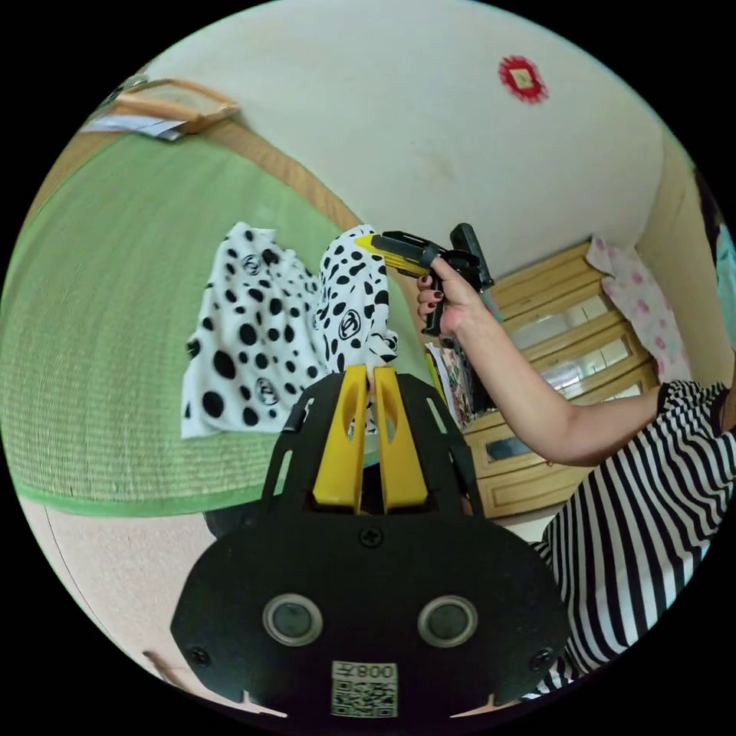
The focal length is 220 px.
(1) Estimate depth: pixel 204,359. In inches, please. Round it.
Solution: About 8in from the camera.
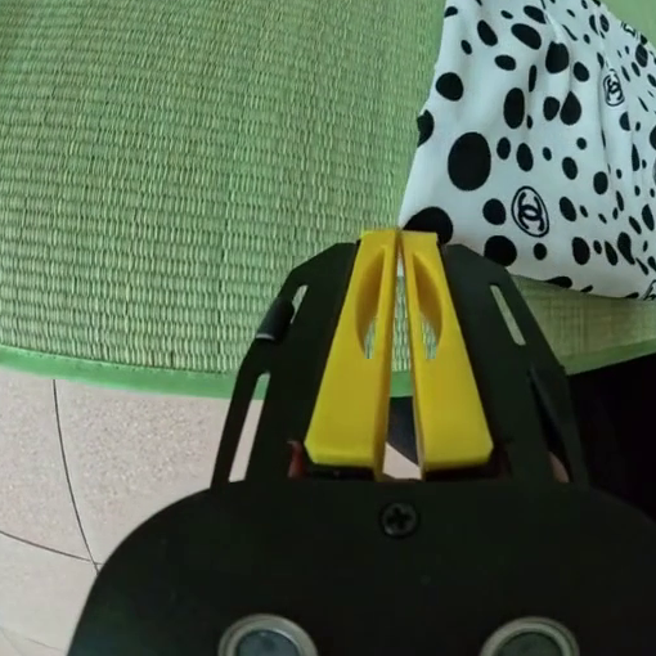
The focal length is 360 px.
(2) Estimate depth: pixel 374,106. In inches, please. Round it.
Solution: About 8in from the camera.
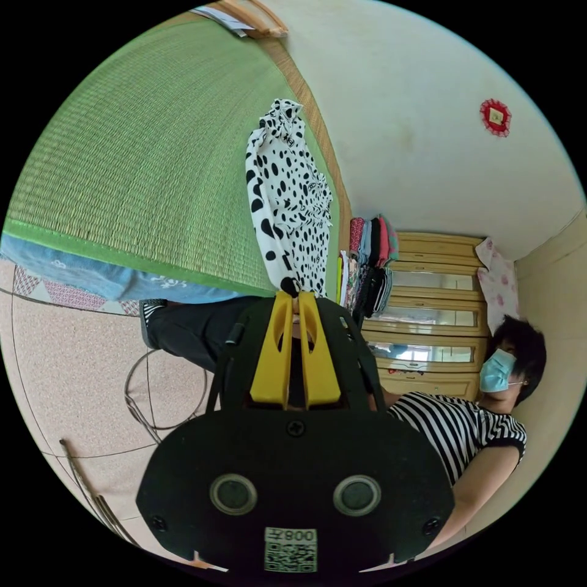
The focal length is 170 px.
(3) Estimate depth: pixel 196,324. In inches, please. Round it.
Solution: About 13in from the camera.
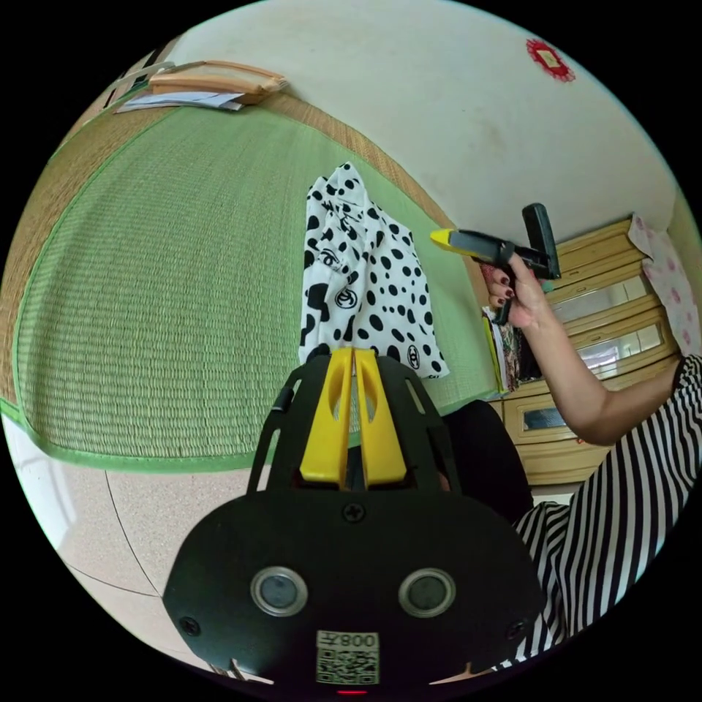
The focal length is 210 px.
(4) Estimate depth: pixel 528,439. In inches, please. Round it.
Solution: About 49in from the camera.
